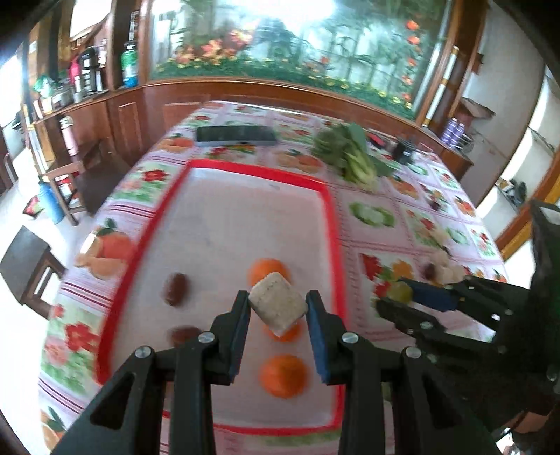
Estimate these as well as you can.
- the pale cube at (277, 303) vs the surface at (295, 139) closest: the pale cube at (277, 303)
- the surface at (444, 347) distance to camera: 8.7 centimeters
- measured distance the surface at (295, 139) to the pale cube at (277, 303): 41.2 centimeters
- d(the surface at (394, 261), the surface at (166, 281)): 27.9 centimeters
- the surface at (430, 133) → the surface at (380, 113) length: 46.4 centimeters
